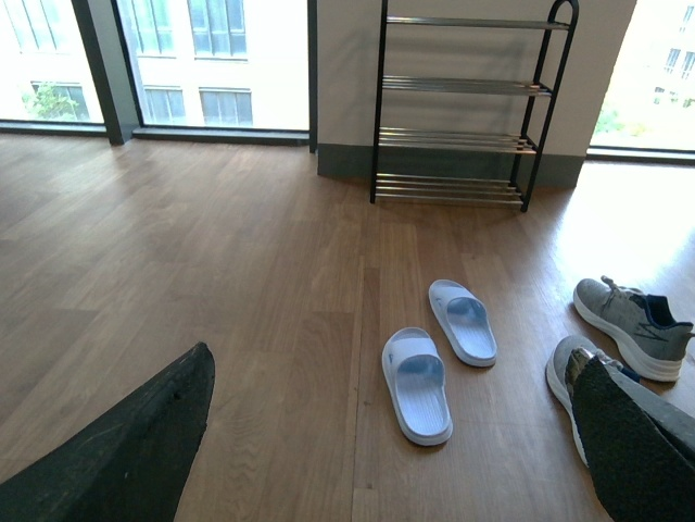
nearer the camera, point <257, 479> or point <239, 300>: Point <257, 479>
point <239, 300> ↔ point <472, 308> distance: 49.7cm
est. distance point <374, 313> to point <426, 301>: 12.4cm
point <48, 406> depth: 70.3cm
